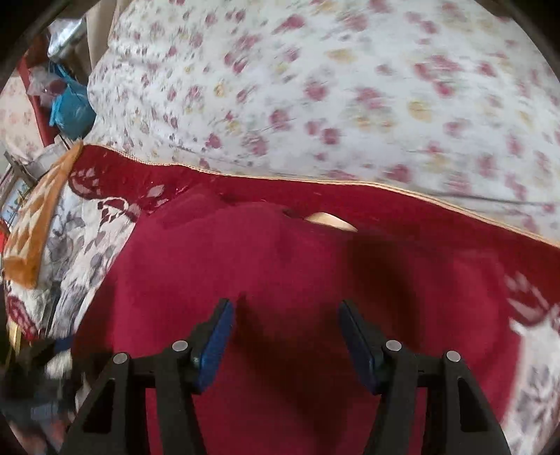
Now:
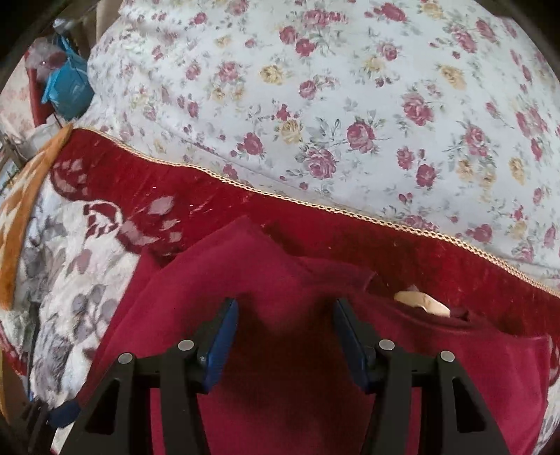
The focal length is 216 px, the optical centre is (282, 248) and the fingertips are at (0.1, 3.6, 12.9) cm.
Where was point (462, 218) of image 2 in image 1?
[375, 164]
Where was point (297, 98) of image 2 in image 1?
[236, 104]
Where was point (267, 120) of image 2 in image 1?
[220, 123]
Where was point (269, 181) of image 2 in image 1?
[229, 165]
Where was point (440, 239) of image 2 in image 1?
[363, 185]
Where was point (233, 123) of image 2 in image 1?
[200, 128]
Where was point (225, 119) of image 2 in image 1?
[195, 126]
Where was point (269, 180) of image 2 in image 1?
[228, 164]
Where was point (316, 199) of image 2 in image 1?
[260, 172]
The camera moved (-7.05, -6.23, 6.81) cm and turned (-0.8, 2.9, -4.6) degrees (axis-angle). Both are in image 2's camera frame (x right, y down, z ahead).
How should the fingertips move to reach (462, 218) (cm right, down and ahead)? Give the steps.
Match in image 1: (375, 164)
Lens distortion: too large to triangulate
Estimated depth ~ 15.2 cm
Right of the camera ~ 17.3 cm
Down from the camera ~ -2.9 cm
Offset = (right, down, depth) - fingertips = (17.3, -2.9, 15.2) - (0.1, 3.6, 12.9) = (17.2, -6.5, 2.3) cm
Between the fingers? no
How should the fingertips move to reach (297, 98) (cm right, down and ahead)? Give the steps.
Match in image 1: (236, 104)
Lens distortion: too large to triangulate
Estimated depth ~ 16.3 cm
Right of the camera ~ 1.4 cm
Down from the camera ~ -13.7 cm
Offset = (right, down, depth) - fingertips = (1.4, -13.7, 16.3) - (0.1, 3.6, 12.9) = (1.3, -17.3, 3.4) cm
Between the fingers? no
